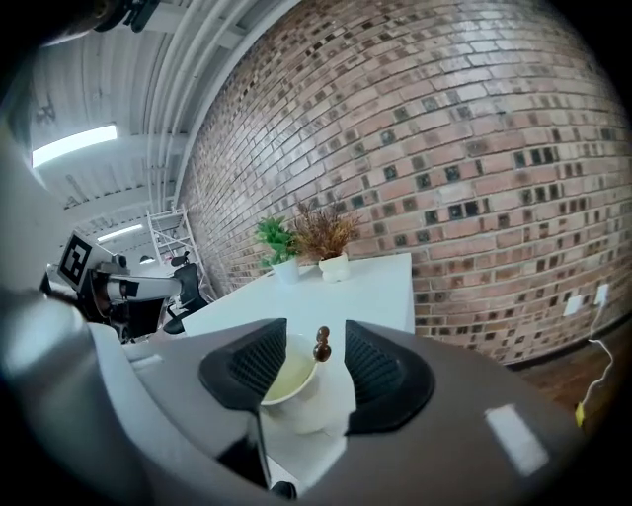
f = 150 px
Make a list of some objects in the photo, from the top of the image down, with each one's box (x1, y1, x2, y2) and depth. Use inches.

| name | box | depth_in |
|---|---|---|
| brown dried plant | [293, 202, 359, 261] | 16.6 |
| green potted plant | [257, 217, 299, 284] | 22.1 |
| white flower pot | [318, 253, 351, 283] | 18.1 |
| white flower pot | [272, 258, 299, 285] | 22.3 |
| black office chair | [163, 260, 208, 334] | 51.6 |

